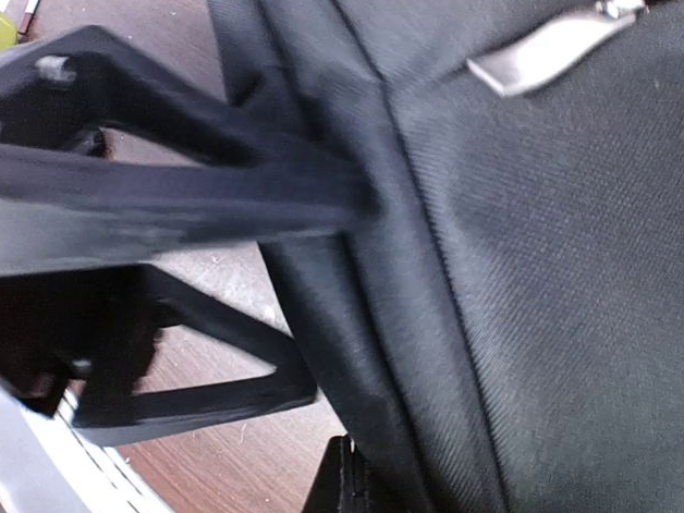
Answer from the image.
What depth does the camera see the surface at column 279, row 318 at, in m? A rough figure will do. Roughly 0.19 m.
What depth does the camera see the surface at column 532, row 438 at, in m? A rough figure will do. Roughly 0.08 m.
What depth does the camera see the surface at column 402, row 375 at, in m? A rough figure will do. Roughly 0.09 m.
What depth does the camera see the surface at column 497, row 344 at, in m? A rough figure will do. Roughly 0.09 m.
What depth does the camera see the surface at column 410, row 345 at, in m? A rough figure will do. Roughly 0.09 m.
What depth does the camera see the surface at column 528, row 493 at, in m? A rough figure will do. Roughly 0.08 m.
